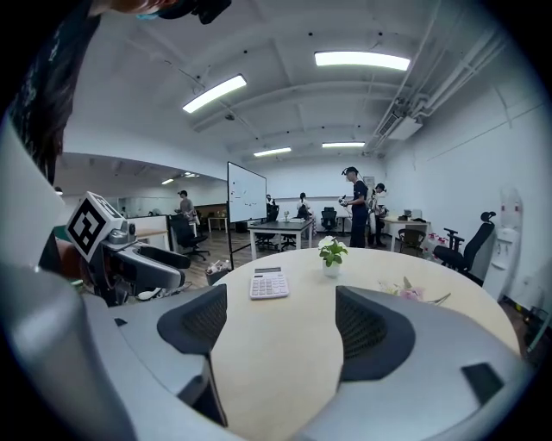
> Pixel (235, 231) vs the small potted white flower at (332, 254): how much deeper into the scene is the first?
5.51 m.
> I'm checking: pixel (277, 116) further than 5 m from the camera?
No.
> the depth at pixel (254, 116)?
2.99 m.
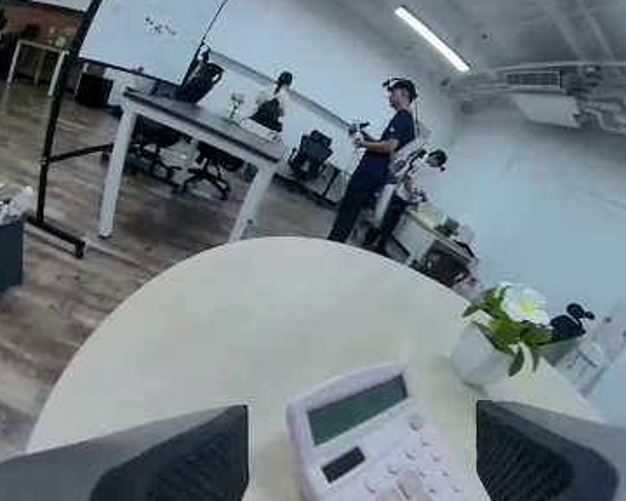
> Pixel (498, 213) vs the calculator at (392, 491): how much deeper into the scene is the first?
3.08 m.
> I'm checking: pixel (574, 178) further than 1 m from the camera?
Yes.
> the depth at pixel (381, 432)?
0.15 m.
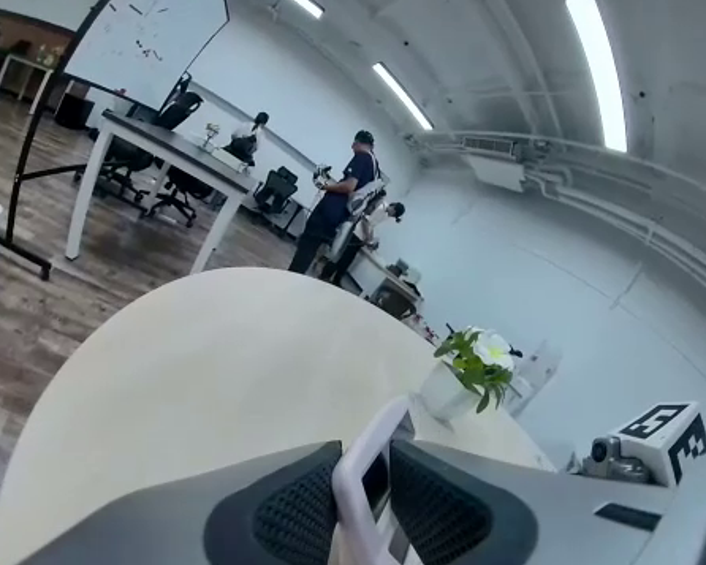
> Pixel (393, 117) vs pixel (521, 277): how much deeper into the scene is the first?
1.79 m.
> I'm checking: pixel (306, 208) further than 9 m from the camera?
No.
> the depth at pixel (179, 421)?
0.11 m.
